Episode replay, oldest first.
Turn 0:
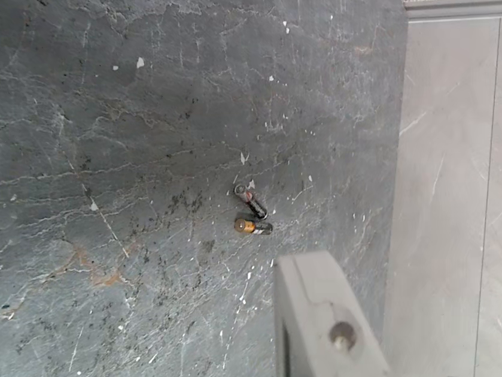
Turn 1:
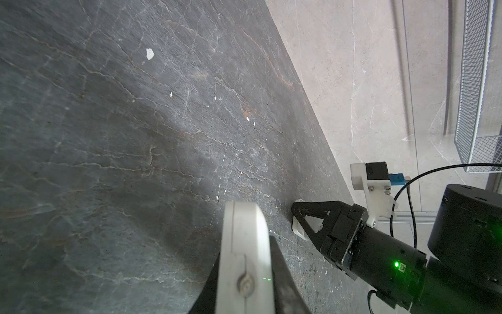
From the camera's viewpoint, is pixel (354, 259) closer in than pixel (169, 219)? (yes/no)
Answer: no
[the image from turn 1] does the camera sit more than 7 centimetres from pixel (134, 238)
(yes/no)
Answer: yes
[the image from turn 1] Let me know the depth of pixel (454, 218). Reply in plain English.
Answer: Maybe 14.9 centimetres.
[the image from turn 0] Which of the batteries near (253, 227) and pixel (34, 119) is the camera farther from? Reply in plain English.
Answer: The batteries near (253, 227) is the farther one.
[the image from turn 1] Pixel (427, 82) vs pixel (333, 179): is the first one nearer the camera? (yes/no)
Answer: yes
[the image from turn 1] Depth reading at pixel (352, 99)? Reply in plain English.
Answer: Its depth is about 49.1 centimetres.
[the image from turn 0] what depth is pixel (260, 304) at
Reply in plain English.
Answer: Roughly 37.9 centimetres from the viewpoint.
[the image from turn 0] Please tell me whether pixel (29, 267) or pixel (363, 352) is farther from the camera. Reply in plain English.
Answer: Pixel (29, 267) is further away.
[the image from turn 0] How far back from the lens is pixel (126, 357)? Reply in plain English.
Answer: Close to 26.2 centimetres.
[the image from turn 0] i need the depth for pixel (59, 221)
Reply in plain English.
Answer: About 22.3 centimetres.
